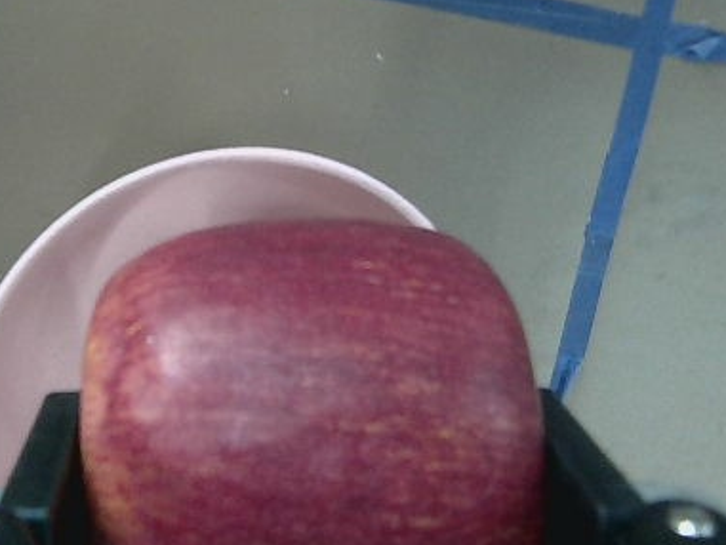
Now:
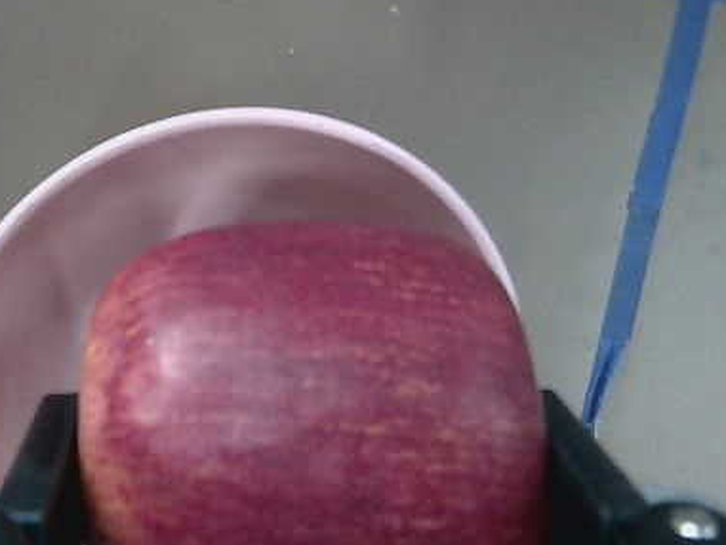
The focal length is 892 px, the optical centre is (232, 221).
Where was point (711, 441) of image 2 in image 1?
[656, 451]
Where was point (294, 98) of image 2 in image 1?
[288, 134]
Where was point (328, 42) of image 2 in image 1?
[320, 85]
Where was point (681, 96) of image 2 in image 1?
[633, 139]
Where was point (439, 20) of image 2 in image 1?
[419, 67]
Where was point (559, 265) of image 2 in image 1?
[522, 289]
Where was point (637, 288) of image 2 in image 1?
[591, 311]
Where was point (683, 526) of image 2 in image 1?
on the gripper
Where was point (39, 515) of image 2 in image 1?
on the gripper
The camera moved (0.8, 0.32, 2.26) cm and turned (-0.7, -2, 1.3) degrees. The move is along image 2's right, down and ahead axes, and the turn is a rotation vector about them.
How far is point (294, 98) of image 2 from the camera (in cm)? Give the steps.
In image 1: (288, 134)
Lens distortion: small
With the camera's turn undone = (288, 134) rotated by (0.7, 2, -1.3) degrees = (317, 121)
Parallax in x = 317 - 294 = 23 px
Pixels from centre = 317 - 232 = 85 px
Depth = (focal length * move right - pixels from centre * move ahead) / parallax = (892 * 0.8 - 85 * 2.26) / 23 = (713.6 - 192.1) / 23 = 521.5 / 23 = 22.7 cm
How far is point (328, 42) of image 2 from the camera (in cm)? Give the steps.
In image 1: (320, 85)
Lens distortion: small
With the camera's turn undone = (320, 85) rotated by (0.7, 2, -1.3) degrees = (349, 71)
Parallax in y = 71 - 42 = 29 px
Pixels from centre = 71 - 221 = -150 px
Depth = (focal length * move down - pixels from centre * move ahead) / parallax = (892 * 0.32 - (-150) * 2.26) / 29 = (285.44 - (-339)) / 29 = 624.44 / 29 = 21.5 cm
